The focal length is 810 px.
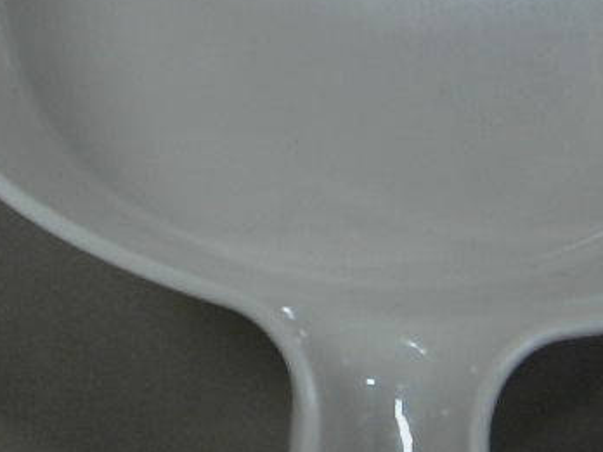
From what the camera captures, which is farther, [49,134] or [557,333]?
[49,134]

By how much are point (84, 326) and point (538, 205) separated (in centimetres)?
11.3

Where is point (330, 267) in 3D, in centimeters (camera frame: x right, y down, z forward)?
(0.7, 1.0, 19.2)

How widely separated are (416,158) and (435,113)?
13mm

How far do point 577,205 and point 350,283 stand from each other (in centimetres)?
6.0

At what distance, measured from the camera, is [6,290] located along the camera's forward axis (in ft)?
0.63

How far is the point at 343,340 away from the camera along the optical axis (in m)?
0.15

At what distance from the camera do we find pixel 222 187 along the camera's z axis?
0.20m

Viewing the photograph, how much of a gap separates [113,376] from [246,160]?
0.06 metres

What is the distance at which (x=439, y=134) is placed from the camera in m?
0.20

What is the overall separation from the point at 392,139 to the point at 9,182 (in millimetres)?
99

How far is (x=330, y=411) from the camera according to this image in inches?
5.56

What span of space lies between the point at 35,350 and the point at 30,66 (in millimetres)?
69

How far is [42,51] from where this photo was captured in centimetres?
19.6

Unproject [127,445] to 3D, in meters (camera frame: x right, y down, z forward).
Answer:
(-0.041, 0.051, 0.188)

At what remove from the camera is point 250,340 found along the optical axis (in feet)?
0.63

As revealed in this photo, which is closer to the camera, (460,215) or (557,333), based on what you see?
(557,333)

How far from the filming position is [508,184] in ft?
0.66

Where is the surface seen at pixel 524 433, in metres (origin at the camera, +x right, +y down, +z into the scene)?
(0.052, 0.048, 0.194)

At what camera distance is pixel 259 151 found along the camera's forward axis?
198 mm

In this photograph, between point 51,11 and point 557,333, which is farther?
point 51,11
